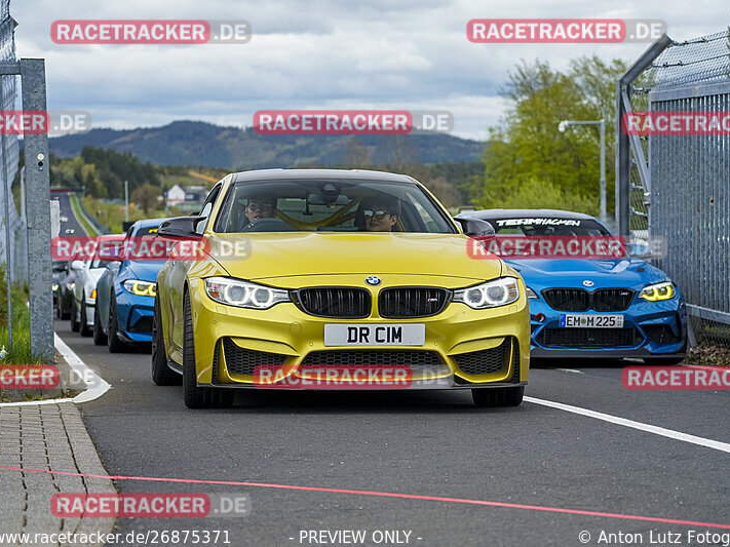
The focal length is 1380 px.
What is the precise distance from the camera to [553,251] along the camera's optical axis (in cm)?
1369

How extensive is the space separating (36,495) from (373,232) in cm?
418

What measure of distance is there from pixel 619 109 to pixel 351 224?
27.7ft

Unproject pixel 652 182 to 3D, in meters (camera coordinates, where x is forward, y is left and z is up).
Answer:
(15.72, -3.26, 1.04)

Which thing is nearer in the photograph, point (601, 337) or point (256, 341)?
point (256, 341)

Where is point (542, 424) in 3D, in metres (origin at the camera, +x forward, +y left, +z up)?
(7.92, -1.02, -0.86)

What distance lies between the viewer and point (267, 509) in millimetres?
5333

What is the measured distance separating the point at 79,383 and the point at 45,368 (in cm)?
55

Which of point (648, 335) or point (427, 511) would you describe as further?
point (648, 335)

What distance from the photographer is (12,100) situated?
2148cm

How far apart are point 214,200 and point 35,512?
5163 millimetres

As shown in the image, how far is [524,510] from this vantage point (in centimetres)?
529

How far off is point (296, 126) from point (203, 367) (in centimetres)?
1040

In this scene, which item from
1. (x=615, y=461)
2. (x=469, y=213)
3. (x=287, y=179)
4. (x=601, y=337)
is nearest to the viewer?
(x=615, y=461)

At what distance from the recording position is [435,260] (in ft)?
27.8

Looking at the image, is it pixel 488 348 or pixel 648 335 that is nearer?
pixel 488 348

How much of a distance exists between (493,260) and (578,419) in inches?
46.8

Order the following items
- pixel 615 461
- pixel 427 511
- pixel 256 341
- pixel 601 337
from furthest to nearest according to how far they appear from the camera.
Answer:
pixel 601 337
pixel 256 341
pixel 615 461
pixel 427 511

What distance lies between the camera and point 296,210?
31.5ft

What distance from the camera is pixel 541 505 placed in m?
5.38

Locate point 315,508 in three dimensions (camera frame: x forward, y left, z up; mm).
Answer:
(5343, 191, -909)

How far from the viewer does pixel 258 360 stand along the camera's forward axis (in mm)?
8129

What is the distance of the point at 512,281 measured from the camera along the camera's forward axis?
8.51 meters
